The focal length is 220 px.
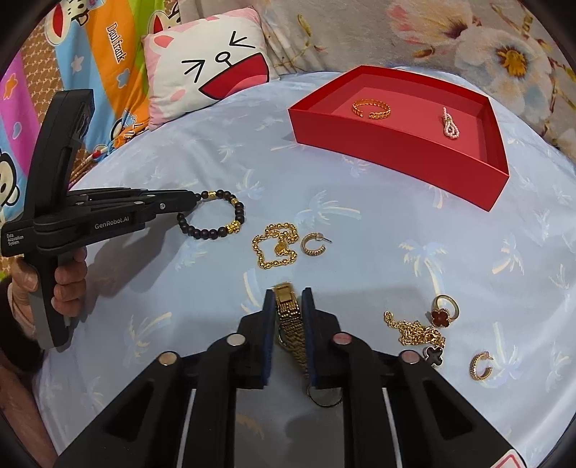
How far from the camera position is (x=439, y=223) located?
154 millimetres

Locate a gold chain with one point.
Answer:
(275,248)

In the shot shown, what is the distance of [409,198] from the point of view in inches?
6.91

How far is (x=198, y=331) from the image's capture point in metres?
0.128

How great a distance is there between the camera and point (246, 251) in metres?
0.164

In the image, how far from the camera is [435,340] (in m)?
0.102

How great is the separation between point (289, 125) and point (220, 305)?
27.4cm

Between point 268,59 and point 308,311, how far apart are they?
2.129 feet

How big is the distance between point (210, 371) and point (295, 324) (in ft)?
0.203

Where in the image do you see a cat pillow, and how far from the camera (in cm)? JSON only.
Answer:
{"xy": [212, 65], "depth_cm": 39.6}

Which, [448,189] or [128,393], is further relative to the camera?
[448,189]

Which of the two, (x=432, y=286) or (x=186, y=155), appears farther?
(x=186, y=155)

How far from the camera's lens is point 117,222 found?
11.1 cm

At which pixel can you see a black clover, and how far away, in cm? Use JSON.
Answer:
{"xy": [418, 333], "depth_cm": 10.8}

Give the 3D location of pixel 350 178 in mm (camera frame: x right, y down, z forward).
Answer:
(58, -60, 202)

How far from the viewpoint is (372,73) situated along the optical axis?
304mm

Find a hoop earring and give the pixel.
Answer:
(313,245)

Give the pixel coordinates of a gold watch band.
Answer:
[290,317]

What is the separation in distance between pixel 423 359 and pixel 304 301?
0.201 ft

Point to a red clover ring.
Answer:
(444, 311)

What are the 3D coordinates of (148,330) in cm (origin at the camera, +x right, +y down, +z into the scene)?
(-10.4, 6.5, 13.1)

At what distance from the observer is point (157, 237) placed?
18.9 centimetres
